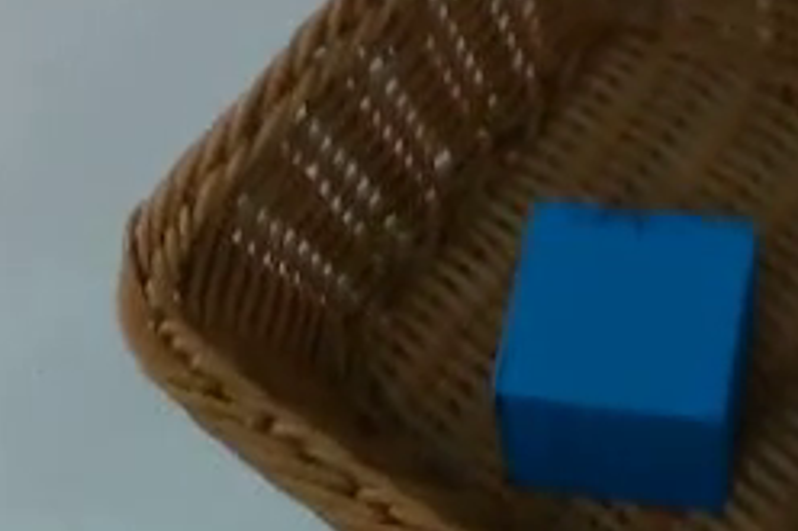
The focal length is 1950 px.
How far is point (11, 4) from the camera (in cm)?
55.2
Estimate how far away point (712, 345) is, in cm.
40.8
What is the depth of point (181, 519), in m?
0.48
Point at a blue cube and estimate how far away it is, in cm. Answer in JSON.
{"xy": [629, 326], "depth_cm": 41.2}
